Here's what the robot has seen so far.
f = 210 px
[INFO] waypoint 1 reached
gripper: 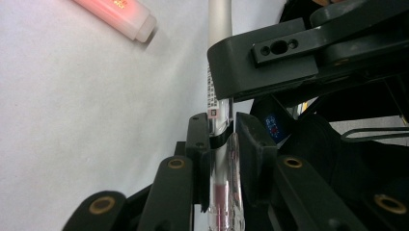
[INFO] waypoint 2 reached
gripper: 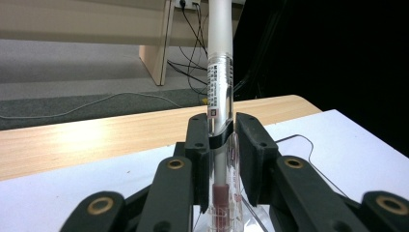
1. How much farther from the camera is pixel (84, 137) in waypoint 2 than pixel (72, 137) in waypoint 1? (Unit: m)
0.156 m
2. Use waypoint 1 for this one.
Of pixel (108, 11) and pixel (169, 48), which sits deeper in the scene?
Pixel (169, 48)
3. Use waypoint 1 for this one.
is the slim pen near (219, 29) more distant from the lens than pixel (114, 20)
No
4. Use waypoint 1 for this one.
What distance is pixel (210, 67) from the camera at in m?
Approx. 0.081 m
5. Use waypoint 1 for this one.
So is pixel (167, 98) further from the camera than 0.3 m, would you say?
No
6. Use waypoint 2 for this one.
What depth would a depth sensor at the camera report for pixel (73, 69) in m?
Approx. 1.636 m
